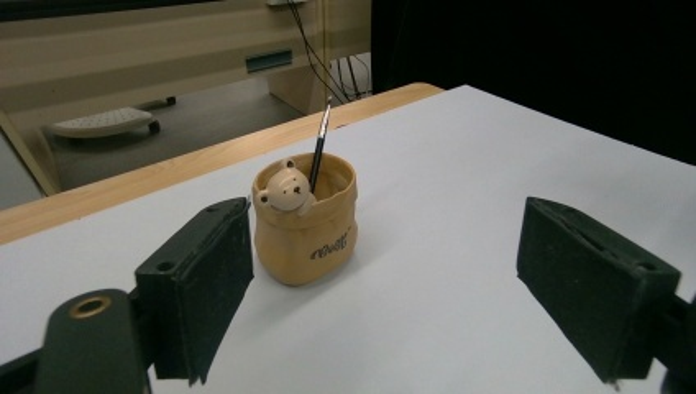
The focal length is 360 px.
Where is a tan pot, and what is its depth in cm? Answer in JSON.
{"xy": [306, 237], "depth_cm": 25.2}
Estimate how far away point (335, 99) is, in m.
1.817
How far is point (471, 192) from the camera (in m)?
0.382
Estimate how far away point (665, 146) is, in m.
0.908
